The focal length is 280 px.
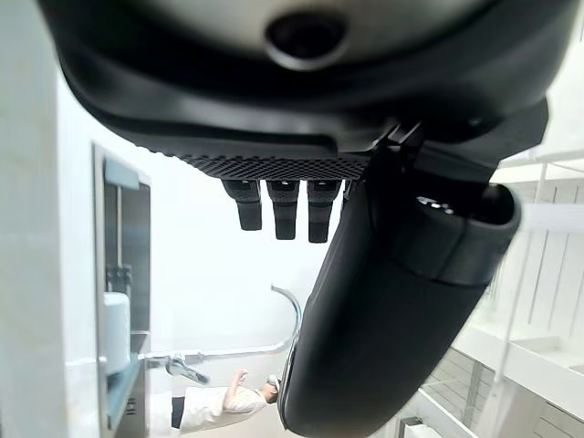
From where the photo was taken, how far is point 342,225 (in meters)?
0.061

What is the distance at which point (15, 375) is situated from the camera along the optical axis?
229 mm

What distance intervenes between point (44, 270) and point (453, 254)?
0.994ft

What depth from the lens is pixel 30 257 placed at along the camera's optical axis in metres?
0.221

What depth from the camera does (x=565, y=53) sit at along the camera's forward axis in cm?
4.3

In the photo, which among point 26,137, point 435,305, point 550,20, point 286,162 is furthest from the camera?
point 26,137

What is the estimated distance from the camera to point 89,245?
29.2 cm

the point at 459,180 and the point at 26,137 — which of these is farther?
the point at 26,137

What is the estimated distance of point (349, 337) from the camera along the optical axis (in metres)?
0.062

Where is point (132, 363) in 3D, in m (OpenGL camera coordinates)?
(-0.298, -0.225, -0.474)

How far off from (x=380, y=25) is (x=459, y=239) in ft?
0.120

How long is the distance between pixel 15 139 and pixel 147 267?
42.9 centimetres

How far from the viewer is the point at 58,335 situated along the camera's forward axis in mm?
241

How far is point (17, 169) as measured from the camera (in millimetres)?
207

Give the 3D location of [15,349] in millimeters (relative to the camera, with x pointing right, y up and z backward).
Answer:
(-244, -99, -226)

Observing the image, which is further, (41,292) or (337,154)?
(41,292)

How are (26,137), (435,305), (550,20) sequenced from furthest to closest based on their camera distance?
(26,137)
(435,305)
(550,20)

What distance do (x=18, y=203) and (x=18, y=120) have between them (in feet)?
0.203

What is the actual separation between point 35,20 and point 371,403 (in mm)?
315

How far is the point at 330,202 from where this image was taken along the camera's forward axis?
0.535 ft

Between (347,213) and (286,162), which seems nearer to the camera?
(347,213)

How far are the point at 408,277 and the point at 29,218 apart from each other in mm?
290

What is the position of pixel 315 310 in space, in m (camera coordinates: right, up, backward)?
(0.002, -0.019, -0.068)
